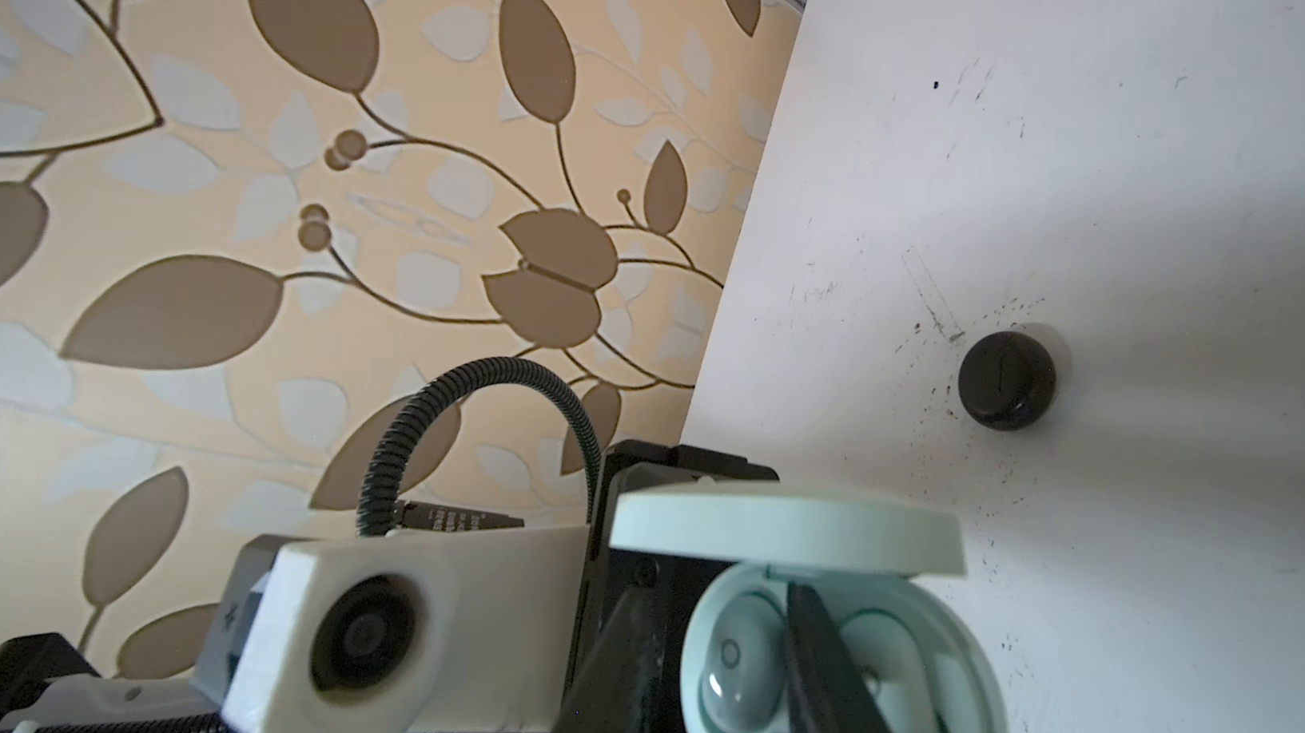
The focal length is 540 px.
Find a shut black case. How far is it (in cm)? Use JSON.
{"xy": [1005, 383], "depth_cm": 27.5}
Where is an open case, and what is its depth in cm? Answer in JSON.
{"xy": [961, 683], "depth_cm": 8.1}
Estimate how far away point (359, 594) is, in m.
0.109
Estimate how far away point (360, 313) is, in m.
0.542
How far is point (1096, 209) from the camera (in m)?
0.283
